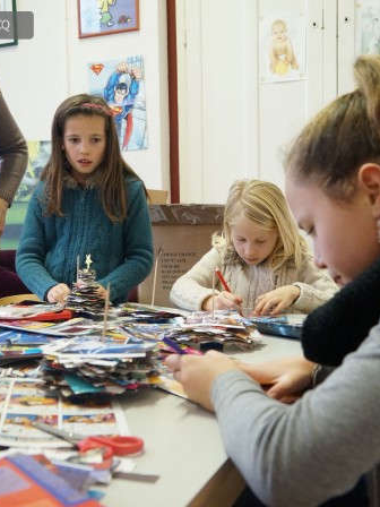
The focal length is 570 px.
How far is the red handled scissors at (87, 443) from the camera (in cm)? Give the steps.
Edge pixels: (32, 426), (143, 442)
True size across the view ≈ 11.7 cm
Apparent size = √((143 - 32)² + (442 - 426)²) = 112 px
Depth = focal length × true size / apparent size = 570 × 11.7 / 112 = 59.5 cm
